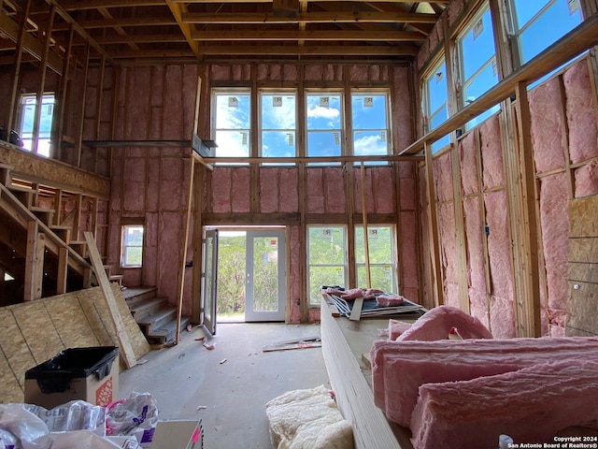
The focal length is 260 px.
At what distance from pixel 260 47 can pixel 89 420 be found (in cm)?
671

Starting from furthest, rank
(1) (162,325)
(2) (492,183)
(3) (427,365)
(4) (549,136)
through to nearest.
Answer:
1. (1) (162,325)
2. (2) (492,183)
3. (4) (549,136)
4. (3) (427,365)

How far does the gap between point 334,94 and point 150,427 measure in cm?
676

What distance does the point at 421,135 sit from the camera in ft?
19.2

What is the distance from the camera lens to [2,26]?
4.26 meters

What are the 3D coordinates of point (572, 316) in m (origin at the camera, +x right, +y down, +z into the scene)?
(2.68, 0.90, 2.50)

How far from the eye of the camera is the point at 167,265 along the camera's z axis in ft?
19.0

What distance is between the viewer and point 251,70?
20.1 ft

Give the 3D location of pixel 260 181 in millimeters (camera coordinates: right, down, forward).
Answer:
(-912, -1000, 6000)

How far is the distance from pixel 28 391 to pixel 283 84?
21.3 feet

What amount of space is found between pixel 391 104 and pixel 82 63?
23.8 ft

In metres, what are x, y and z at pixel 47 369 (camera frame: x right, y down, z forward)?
(-1.94, 1.11, 1.96)

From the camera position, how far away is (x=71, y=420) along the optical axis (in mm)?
1537

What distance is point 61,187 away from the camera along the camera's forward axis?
15.1 feet

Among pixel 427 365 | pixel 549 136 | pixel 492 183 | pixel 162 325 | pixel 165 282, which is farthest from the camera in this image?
pixel 165 282

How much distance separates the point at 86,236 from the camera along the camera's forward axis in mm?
4094

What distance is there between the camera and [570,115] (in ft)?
8.84

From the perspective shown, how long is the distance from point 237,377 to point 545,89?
202 inches

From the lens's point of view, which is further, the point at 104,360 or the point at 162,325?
the point at 162,325

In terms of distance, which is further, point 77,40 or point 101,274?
point 77,40

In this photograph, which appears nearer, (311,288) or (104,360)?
(104,360)

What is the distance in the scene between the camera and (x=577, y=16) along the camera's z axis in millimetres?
2611

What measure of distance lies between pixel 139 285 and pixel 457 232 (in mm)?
6565
